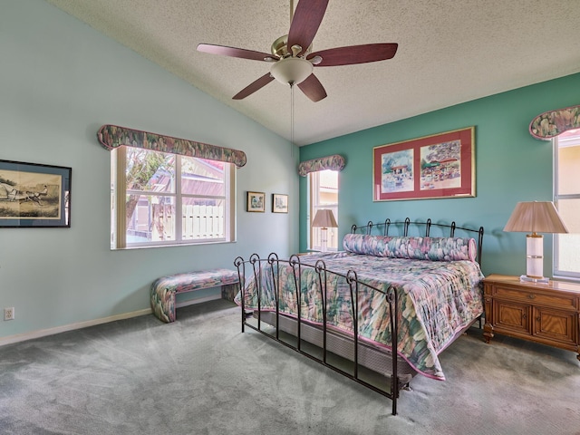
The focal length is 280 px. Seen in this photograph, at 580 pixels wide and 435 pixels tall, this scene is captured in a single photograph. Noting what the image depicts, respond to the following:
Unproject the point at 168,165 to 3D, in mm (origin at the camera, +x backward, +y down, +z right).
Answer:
(-4031, -753, -1761)

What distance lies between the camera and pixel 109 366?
2.35m

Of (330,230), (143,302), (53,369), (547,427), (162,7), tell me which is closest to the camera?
(547,427)

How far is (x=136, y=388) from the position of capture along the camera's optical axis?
80.7 inches

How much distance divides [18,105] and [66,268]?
5.75 ft

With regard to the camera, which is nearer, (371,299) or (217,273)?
(371,299)

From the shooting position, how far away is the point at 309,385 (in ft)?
6.78

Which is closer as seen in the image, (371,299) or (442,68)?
(371,299)

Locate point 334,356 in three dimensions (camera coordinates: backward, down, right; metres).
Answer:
(-2.48, 1.24, 0.40)

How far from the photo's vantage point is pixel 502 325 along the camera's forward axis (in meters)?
2.70

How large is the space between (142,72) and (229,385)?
3823mm

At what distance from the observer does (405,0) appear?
7.29 ft

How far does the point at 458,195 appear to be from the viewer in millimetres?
3496

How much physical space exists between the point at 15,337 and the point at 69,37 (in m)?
3.26

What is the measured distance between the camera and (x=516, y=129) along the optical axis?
3.10 m

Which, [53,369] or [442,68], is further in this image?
[442,68]

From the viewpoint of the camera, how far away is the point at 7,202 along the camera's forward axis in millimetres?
2781

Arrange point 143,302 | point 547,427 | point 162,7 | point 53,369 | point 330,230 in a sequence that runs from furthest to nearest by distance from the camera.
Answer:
point 330,230 → point 143,302 → point 162,7 → point 53,369 → point 547,427

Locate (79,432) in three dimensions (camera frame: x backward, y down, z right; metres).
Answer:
(-1.62, 1.25, -1.22)

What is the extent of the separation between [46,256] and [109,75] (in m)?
2.21

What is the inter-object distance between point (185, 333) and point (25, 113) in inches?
111

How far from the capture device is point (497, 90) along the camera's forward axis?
10.4ft

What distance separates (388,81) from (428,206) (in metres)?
1.70
